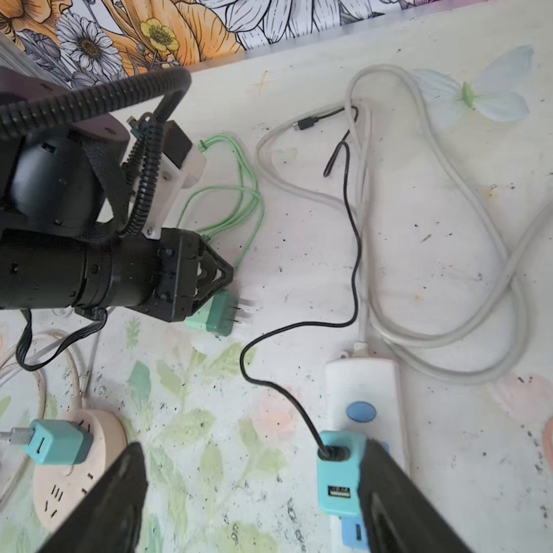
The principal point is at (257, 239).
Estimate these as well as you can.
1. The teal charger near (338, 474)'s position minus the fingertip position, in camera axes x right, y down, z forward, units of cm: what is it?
(5.0, 6.1, 10.1)
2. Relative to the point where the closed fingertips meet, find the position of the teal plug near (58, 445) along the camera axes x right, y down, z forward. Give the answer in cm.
(-17.2, 10.1, 21.4)
